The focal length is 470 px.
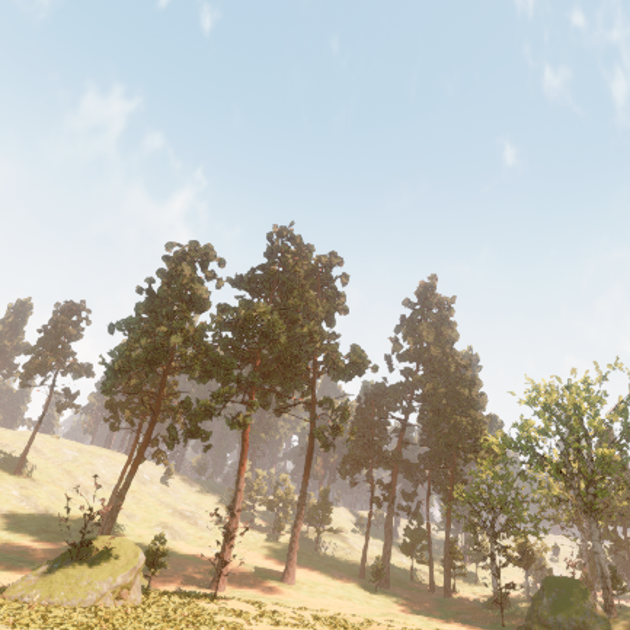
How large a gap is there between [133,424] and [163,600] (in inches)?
966

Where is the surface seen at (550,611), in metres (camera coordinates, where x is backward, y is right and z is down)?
(-36.37, 19.24, 24.22)

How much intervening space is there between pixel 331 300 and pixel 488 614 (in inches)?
1439

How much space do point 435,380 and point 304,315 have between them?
917 inches

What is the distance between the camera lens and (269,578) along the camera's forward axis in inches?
1805

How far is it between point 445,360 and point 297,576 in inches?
1273

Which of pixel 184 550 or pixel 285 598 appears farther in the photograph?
pixel 184 550

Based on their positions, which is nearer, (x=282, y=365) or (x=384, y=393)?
(x=282, y=365)

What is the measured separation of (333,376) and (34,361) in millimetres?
40629

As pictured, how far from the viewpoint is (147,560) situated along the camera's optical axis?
104ft

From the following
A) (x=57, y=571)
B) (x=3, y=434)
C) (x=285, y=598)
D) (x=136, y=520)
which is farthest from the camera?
(x=3, y=434)

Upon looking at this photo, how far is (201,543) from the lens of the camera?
2333 inches

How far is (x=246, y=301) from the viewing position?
49473 millimetres

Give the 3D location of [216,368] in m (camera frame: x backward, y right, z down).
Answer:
(-42.52, -8.73, 4.93)

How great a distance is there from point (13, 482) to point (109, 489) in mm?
14336

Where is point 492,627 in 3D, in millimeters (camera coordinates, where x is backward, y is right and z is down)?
(-39874, 15779, 27730)

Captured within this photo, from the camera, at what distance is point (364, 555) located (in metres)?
58.7

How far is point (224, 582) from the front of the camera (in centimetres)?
3826

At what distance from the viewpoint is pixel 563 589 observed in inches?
1502

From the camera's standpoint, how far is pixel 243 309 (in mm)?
42522

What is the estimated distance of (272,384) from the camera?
52090 mm

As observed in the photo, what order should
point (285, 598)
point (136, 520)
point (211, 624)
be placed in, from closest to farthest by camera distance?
1. point (211, 624)
2. point (285, 598)
3. point (136, 520)
